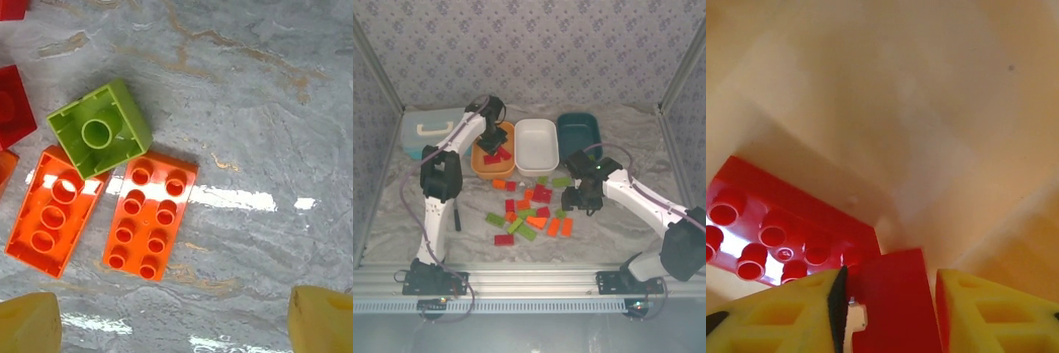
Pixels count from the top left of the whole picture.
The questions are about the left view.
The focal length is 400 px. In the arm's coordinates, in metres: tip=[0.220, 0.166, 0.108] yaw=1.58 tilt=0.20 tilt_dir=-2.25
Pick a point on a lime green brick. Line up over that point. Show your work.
Lime green brick: at (99, 128)
Going straight down, the gripper lands at: (204, 170)
Error right in the picture ≈ -0.043 m
Error up in the picture ≈ 0.023 m
Picture right, in the arm's axes = (cos(yaw), sin(yaw)) = (cos(1.58), sin(1.58)) = (-0.009, 1.000)
Picture up, in the arm's axes = (-sin(yaw), cos(yaw)) = (-1.000, -0.009)
Move = error right * picture right + error up * picture up = -0.043 * (-0.009, 1.000) + 0.023 * (-1.000, -0.009) = (-0.023, -0.043) m
Goal = tip + move = (0.220, 0.166) + (-0.023, -0.043) = (0.197, 0.123) m
Length of the move = sqrt((-0.023)^2 + (-0.043)^2) = 0.049 m
Lined up already (within 0.02 m)? 0.049 >= 0.02, so no
